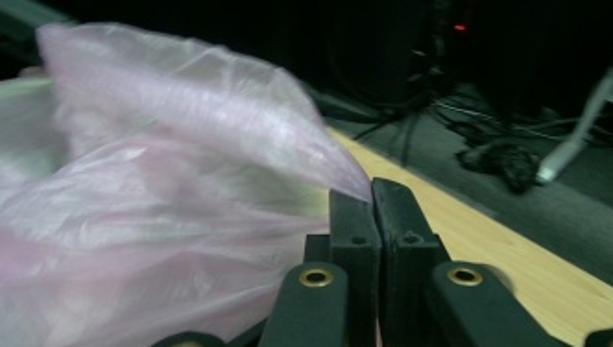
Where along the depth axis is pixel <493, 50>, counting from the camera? 5.3 ft
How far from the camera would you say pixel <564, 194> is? 4.7 ft
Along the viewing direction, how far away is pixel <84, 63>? 0.7 ft
